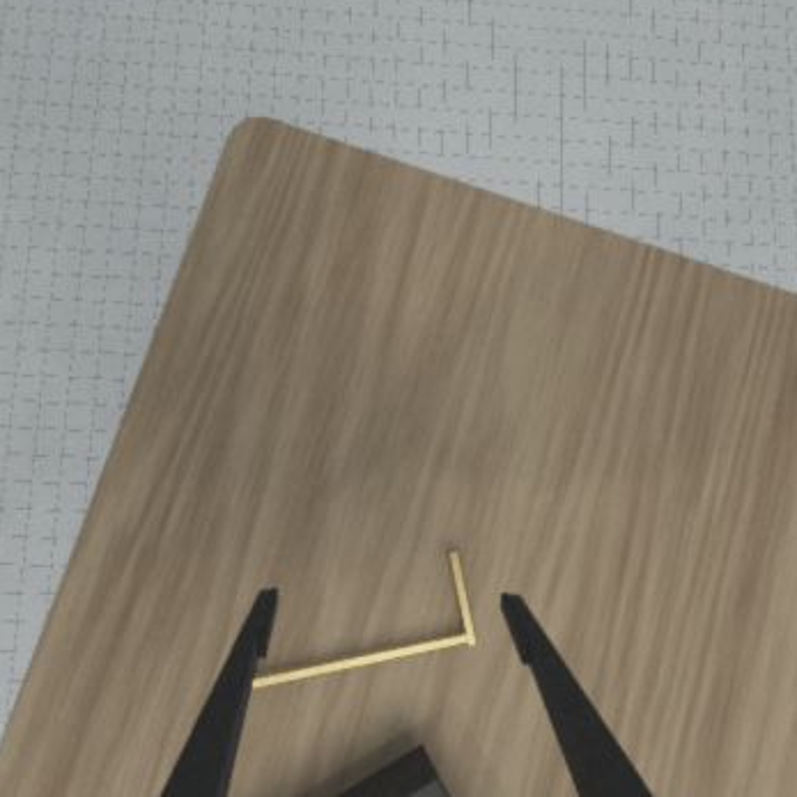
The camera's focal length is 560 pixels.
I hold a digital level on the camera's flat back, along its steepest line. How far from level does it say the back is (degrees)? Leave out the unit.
13
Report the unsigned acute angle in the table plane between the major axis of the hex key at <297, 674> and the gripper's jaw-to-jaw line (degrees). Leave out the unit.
12
